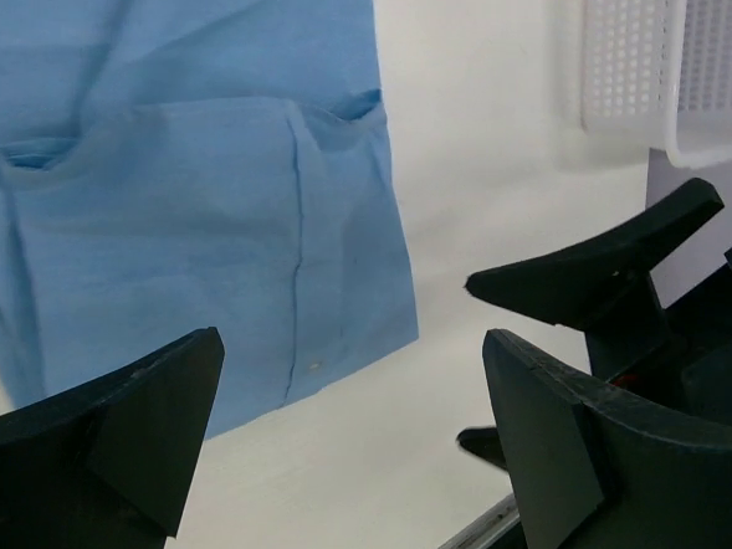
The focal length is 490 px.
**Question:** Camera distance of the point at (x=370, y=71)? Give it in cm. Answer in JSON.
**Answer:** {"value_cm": 34.2}

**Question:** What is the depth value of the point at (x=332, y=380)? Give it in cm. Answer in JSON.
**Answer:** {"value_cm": 35.0}

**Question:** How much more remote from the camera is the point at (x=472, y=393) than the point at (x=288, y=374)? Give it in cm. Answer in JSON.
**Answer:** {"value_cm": 14.5}

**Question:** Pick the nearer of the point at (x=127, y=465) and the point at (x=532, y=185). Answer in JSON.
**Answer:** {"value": "point at (x=127, y=465)"}

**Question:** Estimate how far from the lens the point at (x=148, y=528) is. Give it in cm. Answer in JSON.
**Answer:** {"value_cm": 10.1}

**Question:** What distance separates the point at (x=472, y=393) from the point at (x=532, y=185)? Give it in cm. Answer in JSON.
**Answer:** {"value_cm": 21.3}

